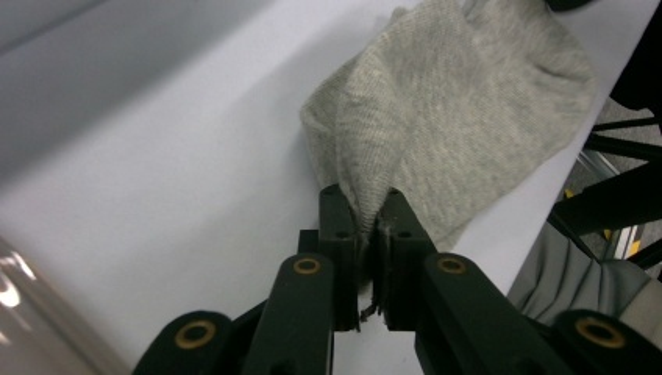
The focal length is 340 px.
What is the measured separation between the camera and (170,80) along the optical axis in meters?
0.11

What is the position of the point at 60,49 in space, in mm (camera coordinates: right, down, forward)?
(-83, -42, 103)

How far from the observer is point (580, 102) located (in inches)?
6.31

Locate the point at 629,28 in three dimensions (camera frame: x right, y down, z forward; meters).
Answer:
(0.175, -0.093, 0.197)

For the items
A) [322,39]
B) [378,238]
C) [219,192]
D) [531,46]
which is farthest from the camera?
[531,46]

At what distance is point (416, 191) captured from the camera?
0.11 meters

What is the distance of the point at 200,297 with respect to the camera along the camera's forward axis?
0.10 metres

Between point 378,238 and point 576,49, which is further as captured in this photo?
point 576,49

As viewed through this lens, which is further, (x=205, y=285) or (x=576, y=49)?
(x=576, y=49)

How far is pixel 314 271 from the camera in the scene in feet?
0.23

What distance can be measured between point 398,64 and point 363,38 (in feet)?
0.10

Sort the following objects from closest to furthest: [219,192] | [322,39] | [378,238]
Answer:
1. [378,238]
2. [219,192]
3. [322,39]

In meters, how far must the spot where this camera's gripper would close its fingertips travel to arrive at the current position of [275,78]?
0.06

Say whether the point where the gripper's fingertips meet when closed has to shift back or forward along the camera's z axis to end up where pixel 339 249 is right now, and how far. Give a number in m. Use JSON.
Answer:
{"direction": "back", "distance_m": 0.037}

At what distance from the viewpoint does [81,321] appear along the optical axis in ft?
0.29

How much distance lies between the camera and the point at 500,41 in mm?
151

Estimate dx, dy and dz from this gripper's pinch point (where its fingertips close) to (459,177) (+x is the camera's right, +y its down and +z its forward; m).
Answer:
(0.037, -0.011, 0.009)

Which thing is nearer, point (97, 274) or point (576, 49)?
point (97, 274)

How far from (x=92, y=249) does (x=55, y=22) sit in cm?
6.9

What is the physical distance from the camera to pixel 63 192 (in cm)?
9.6

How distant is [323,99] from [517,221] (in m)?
0.10

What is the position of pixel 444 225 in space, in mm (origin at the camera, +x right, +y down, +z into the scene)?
(38, 13, 114)

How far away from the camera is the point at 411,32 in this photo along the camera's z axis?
12.0cm

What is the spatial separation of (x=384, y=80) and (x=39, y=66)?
0.10 metres

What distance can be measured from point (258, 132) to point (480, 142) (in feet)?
0.28

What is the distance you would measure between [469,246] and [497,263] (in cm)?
2.5

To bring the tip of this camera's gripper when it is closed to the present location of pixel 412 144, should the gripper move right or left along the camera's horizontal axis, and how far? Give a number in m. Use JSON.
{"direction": "right", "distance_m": 0.019}
